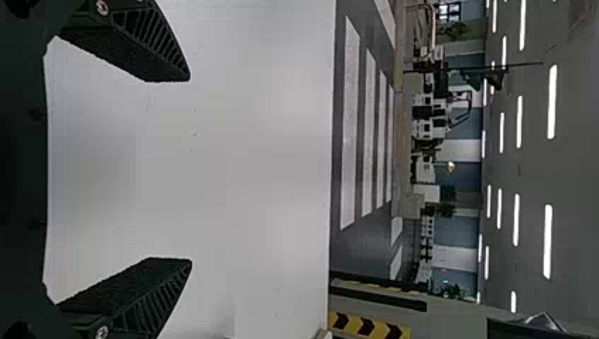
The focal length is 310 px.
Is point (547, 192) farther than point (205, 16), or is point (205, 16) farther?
point (547, 192)

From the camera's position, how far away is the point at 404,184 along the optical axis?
23.152 feet

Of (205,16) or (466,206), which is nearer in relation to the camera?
(205,16)

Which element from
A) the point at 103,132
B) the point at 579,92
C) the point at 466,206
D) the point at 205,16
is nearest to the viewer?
the point at 103,132

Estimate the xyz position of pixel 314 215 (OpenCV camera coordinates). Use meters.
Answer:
(0.019, 0.087, 0.568)

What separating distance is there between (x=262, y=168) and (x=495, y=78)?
6445 mm

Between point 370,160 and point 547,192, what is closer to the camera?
point 370,160

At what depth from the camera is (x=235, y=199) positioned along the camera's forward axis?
35.0 centimetres

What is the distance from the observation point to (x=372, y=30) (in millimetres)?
4295

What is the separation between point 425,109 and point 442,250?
614.4cm

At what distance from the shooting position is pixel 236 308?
35.7cm

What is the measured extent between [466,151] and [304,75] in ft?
40.60

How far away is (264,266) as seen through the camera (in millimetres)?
412

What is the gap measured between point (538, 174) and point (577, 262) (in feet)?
7.00

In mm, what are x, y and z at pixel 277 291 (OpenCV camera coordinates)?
(-39, 180, 447)

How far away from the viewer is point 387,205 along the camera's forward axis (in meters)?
5.90

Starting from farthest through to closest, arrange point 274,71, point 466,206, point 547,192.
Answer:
1. point 466,206
2. point 547,192
3. point 274,71

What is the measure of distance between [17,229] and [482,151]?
12.85 meters

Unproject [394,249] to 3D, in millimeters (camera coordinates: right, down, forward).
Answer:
(2092, 1877, 7077)

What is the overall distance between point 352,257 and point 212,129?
142.73 inches

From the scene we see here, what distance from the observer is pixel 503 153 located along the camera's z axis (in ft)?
28.25

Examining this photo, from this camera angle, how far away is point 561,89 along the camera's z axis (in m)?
4.85

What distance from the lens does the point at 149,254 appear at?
0.816 feet
